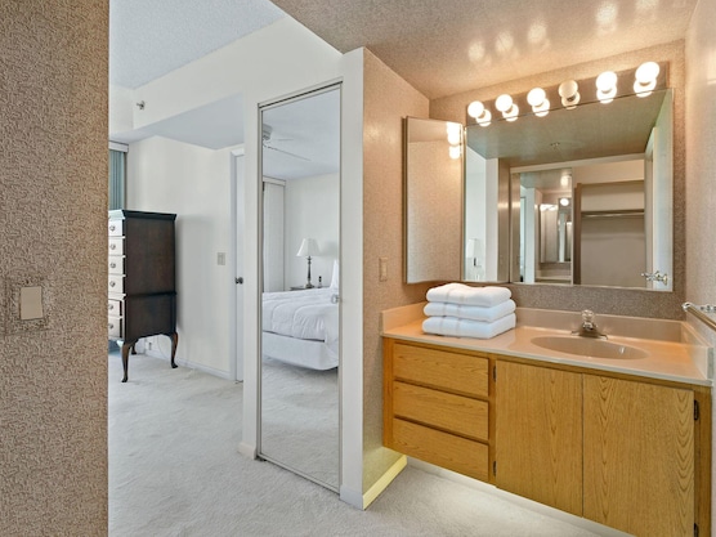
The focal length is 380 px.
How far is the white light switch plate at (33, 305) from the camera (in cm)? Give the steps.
Edges: (31, 286), (31, 320)
True size ≈ 7.7 cm
Size in pixels = 320 - 286 = 34 px
Distance from the camera = focal length × true size / size in pixels = 380 × 7.7 / 34 = 86.1 cm
